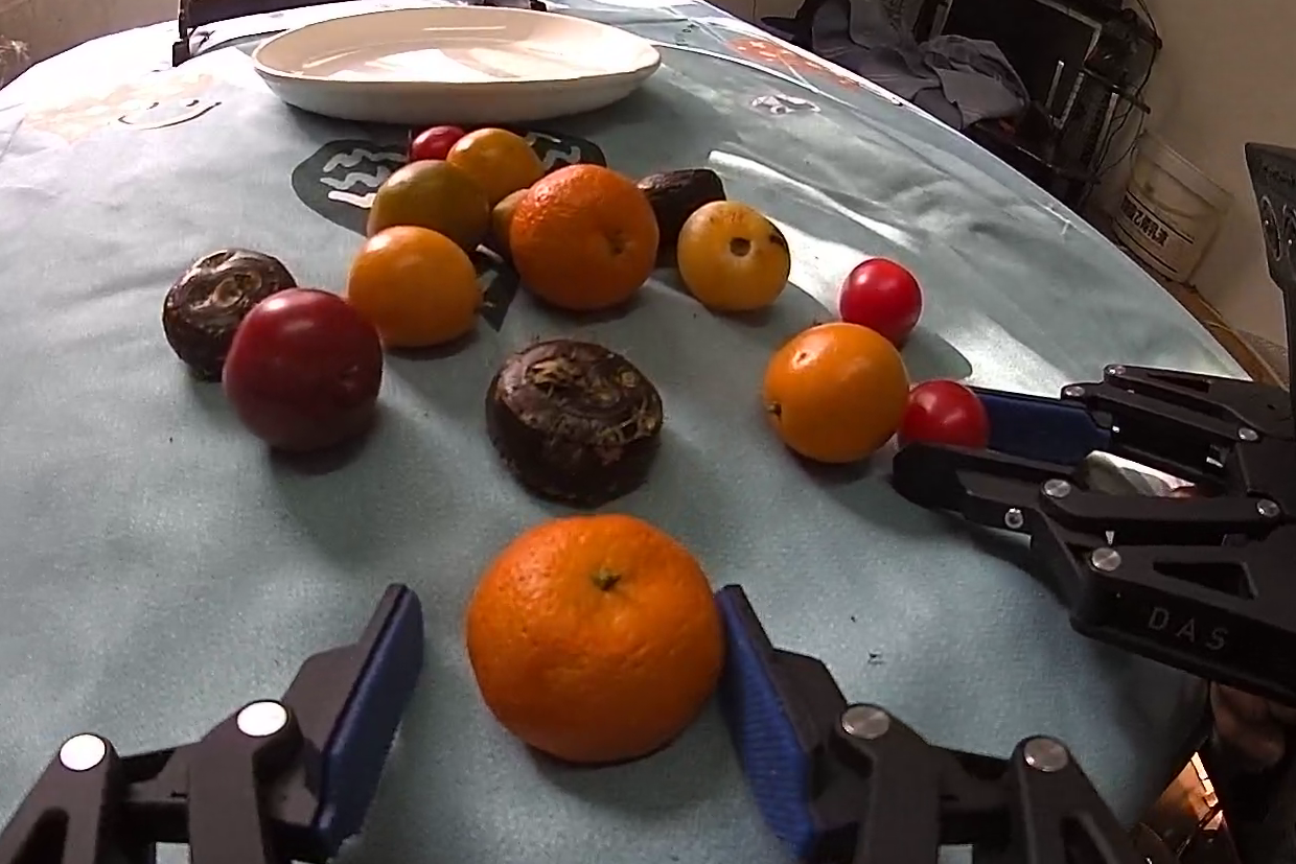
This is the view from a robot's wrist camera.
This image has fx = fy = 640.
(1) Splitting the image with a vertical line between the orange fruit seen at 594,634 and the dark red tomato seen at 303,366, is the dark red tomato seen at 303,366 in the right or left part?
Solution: Left
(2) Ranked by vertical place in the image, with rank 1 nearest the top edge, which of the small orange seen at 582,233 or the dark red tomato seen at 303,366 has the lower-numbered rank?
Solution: The small orange
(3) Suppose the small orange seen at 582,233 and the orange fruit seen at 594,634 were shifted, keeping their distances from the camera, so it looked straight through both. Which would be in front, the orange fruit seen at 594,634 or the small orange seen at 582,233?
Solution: The orange fruit
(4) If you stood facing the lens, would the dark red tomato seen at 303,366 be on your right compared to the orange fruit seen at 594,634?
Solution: Yes
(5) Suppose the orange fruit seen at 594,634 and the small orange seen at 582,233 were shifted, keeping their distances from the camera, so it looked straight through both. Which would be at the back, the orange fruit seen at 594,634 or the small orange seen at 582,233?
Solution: The small orange
